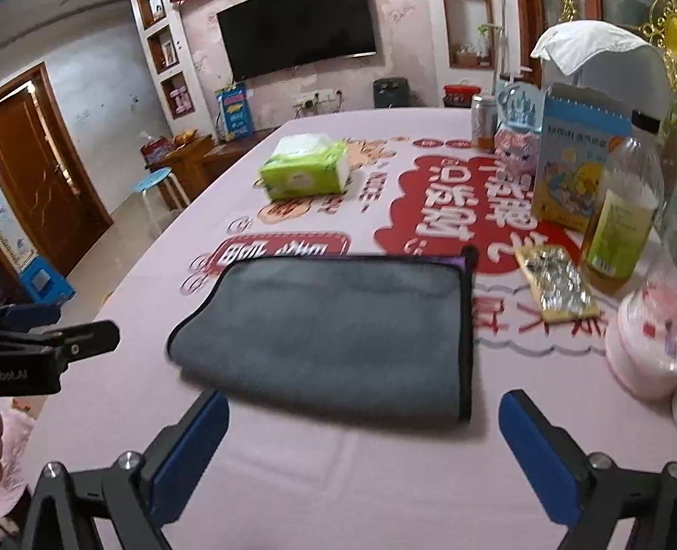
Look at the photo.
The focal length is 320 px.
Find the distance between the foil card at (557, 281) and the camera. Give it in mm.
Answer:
~290 mm
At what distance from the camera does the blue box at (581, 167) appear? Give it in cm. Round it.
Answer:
~30 cm
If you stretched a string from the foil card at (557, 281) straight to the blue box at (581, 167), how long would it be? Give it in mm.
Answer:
~154 mm
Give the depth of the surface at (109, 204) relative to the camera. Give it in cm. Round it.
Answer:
~294 cm
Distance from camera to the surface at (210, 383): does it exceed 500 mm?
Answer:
No
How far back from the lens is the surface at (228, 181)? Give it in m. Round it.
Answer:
~0.68 m
